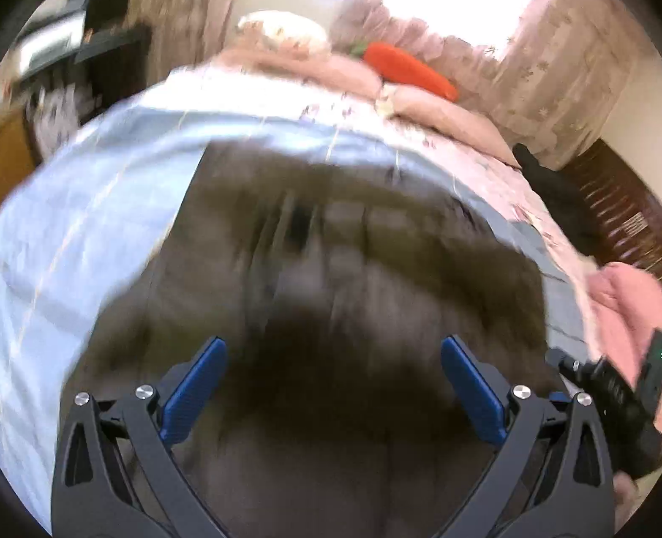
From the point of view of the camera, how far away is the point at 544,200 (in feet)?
2.49

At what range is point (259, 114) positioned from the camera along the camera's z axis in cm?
47.0

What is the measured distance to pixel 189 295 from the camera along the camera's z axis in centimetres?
19.4

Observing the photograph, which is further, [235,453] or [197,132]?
[197,132]

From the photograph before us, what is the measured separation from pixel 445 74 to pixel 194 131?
46.37 inches

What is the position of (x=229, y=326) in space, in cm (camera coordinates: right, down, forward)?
(-7.9, 4.5, 18.9)

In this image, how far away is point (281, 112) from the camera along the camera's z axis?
1.708 feet

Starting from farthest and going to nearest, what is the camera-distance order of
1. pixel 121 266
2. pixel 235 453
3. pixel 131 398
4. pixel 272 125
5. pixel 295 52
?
pixel 295 52, pixel 272 125, pixel 121 266, pixel 235 453, pixel 131 398

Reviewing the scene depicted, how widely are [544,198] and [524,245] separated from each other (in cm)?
51.9

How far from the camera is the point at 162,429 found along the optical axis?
54mm

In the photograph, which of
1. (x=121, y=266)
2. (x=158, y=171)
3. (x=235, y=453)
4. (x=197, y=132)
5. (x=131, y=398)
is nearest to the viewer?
(x=131, y=398)

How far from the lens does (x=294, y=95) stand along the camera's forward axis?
0.62 meters

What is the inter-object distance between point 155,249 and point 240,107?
1.408 ft

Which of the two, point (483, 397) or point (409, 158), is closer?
point (483, 397)

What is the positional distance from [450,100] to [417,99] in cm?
35.4

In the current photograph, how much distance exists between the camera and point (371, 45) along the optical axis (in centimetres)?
82.0

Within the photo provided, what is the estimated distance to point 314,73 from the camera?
0.74 m

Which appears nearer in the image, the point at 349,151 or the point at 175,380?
the point at 175,380

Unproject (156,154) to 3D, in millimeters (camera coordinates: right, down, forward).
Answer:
(-288, -187, 325)

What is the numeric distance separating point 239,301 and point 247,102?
553 mm

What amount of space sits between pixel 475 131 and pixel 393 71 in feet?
1.42

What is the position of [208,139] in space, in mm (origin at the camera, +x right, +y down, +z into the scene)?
(-212, -222, 372)

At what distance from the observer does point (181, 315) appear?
0.18m
